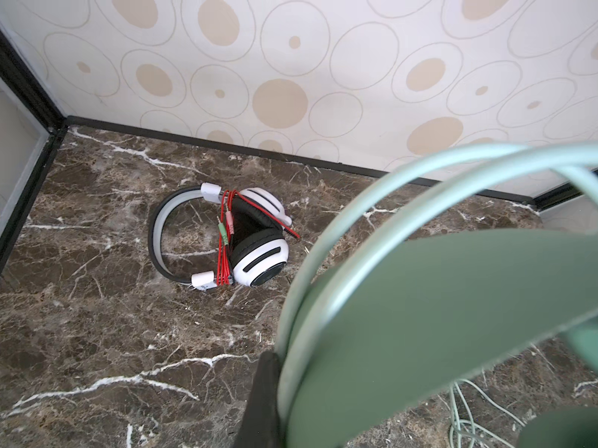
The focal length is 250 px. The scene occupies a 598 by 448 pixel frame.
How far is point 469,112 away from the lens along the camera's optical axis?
1.624 feet

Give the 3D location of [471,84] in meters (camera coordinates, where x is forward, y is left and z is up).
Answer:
(0.444, -0.288, 0.220)

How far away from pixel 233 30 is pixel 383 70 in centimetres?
24.1

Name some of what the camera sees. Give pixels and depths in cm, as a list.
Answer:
- white headset [259, 248]: 35.6 cm

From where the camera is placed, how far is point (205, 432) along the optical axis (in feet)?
1.123

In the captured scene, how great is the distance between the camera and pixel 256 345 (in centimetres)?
39.9

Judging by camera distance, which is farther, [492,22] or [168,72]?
[168,72]

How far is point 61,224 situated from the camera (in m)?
0.383

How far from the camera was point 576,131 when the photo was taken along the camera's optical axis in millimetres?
536

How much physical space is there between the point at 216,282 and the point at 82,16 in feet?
1.307

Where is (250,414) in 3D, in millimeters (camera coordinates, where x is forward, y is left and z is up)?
(61, 12, -44)

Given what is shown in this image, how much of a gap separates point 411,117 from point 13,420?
748 millimetres

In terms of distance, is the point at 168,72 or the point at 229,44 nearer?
the point at 229,44

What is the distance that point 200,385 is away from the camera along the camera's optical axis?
36.0 cm

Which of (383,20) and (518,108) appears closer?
(383,20)

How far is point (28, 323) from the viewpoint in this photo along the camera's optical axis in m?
0.328

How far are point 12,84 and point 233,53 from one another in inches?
14.42

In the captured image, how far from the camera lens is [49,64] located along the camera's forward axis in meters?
0.384
